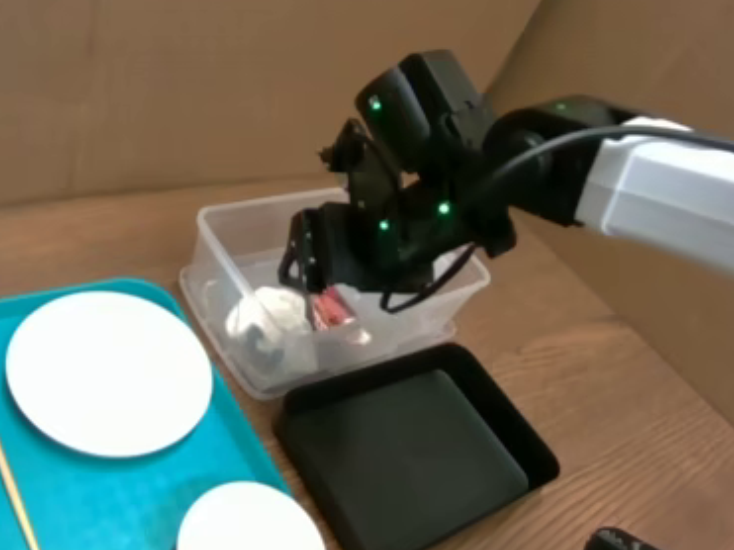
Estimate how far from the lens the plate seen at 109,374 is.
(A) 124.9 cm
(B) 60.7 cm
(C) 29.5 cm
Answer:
B
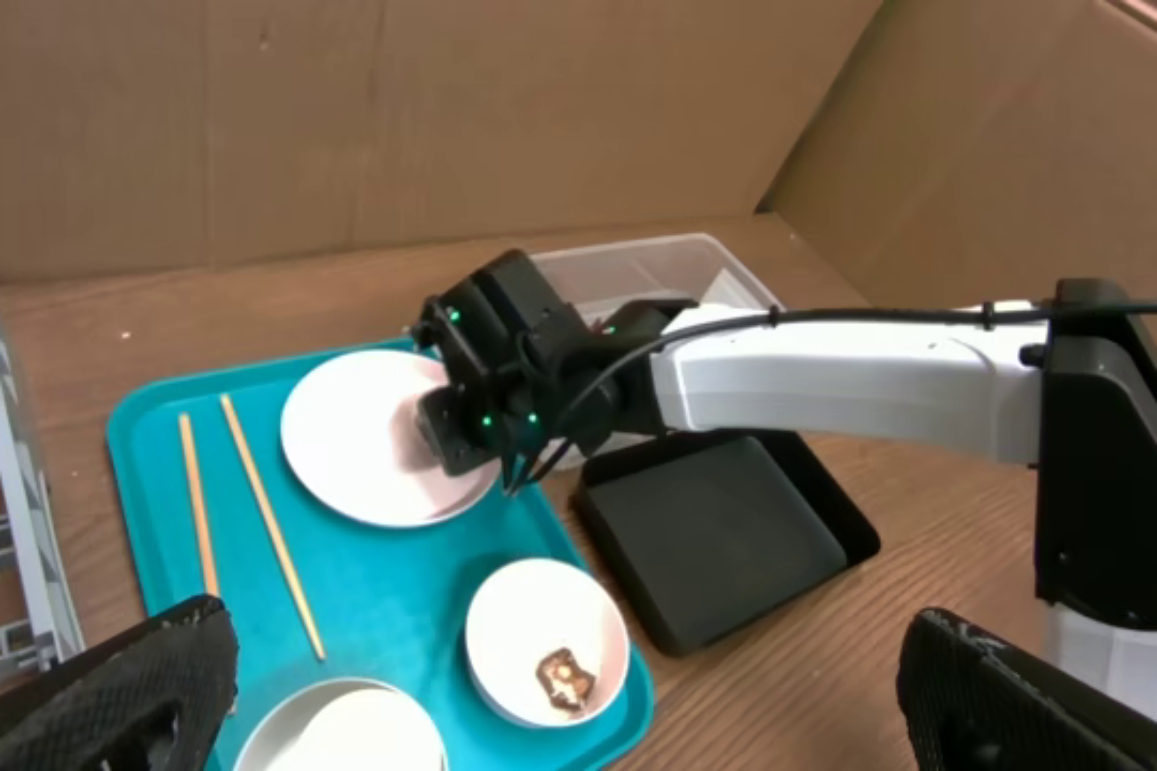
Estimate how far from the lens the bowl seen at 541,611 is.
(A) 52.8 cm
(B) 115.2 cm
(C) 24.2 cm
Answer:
A
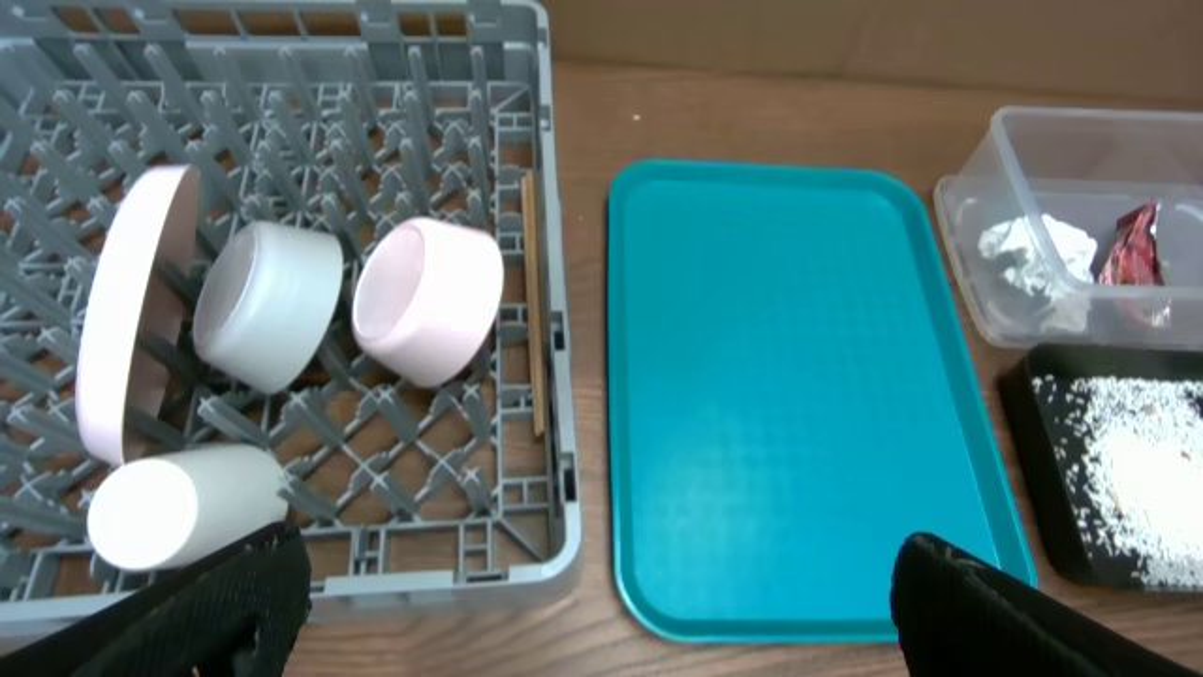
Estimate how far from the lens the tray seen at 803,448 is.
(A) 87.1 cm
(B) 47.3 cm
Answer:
B
